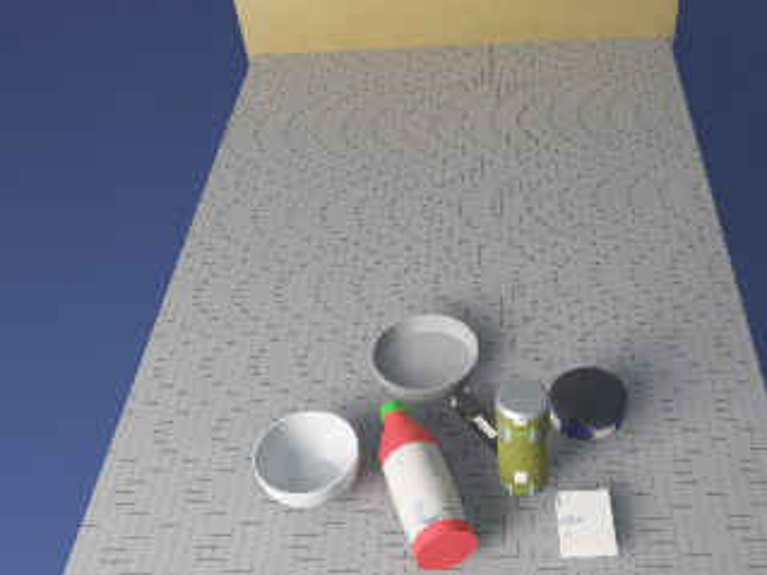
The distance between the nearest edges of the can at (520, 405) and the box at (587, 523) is 17 millimetres.
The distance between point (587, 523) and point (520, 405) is 145 millimetres.
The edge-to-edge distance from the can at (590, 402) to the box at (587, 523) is 74 millimetres.
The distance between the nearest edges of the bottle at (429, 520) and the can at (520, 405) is 52 millimetres.
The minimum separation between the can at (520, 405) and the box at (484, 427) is 14 millimetres.
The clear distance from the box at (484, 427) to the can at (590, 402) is 56 millimetres.
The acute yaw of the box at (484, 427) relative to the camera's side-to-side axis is 59°.
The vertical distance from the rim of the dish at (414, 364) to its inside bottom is 23 millimetres.
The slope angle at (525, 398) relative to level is 0°.
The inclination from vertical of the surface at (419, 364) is 90°.
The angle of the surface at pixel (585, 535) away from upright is 88°.
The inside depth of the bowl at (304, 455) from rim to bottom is 51 millimetres.
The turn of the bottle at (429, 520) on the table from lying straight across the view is 75°.
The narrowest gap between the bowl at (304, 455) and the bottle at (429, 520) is 21 millimetres.
